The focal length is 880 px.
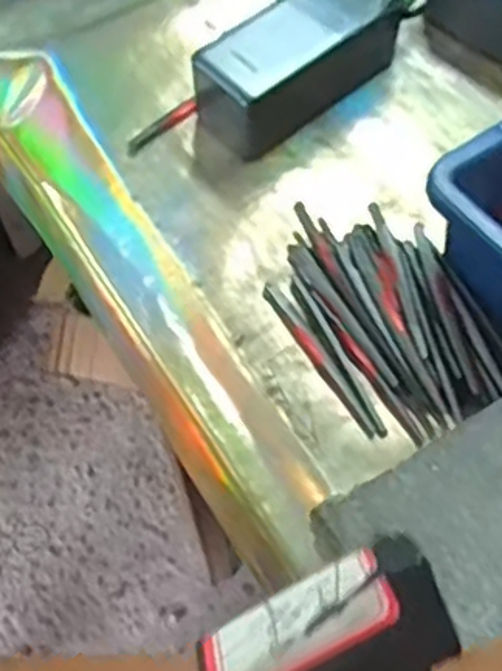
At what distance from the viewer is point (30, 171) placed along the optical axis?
1.854 feet

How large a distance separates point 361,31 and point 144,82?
5.36 inches

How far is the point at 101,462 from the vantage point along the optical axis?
3.288 ft

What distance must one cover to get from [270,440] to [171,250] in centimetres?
12.8

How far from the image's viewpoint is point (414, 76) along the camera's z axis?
55.7cm

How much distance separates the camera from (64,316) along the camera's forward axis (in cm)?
92.0

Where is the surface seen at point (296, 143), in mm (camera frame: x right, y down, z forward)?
(28, -116, 539)

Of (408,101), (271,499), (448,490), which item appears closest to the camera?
(448,490)

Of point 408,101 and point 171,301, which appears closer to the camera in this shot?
point 171,301

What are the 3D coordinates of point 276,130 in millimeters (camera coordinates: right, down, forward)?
(15, -121, 529)

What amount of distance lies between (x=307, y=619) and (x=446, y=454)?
0.535 feet

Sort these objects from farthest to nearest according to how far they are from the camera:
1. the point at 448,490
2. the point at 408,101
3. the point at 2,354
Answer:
1. the point at 2,354
2. the point at 408,101
3. the point at 448,490

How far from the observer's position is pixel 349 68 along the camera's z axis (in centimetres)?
53.5

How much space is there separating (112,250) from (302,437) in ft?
0.536

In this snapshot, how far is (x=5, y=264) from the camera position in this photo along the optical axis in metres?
1.080

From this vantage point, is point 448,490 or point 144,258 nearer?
point 448,490

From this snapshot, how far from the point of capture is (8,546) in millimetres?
964

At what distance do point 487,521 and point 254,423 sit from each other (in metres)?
0.135

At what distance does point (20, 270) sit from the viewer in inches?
43.07

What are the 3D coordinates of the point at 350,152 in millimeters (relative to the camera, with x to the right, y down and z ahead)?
(60, -109, 530)

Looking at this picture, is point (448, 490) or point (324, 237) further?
point (324, 237)

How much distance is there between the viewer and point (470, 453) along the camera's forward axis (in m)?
0.379

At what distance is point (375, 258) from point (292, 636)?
0.276 meters
